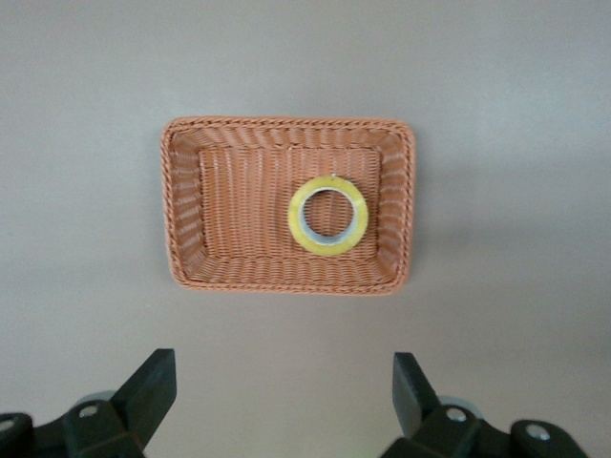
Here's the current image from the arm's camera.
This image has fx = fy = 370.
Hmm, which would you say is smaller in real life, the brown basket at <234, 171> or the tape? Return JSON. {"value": "tape"}
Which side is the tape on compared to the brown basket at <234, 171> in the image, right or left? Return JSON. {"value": "right"}
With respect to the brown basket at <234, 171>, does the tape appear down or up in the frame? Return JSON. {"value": "down"}
